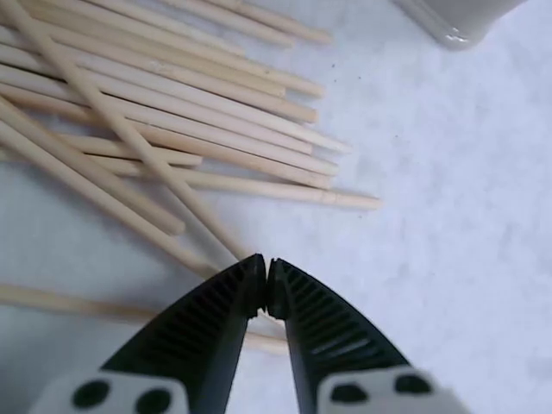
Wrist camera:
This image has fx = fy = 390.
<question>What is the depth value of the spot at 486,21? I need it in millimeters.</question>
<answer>About 164 mm from the camera.</answer>
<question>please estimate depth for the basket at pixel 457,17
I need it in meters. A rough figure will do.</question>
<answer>0.17 m.</answer>
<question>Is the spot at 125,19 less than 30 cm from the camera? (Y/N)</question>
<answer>Y</answer>
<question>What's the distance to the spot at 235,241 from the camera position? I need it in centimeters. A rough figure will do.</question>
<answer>Roughly 14 cm.</answer>
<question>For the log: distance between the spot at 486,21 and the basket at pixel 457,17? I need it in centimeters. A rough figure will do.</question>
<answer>Around 1 cm.</answer>
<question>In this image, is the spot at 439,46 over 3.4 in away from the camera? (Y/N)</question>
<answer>Y</answer>
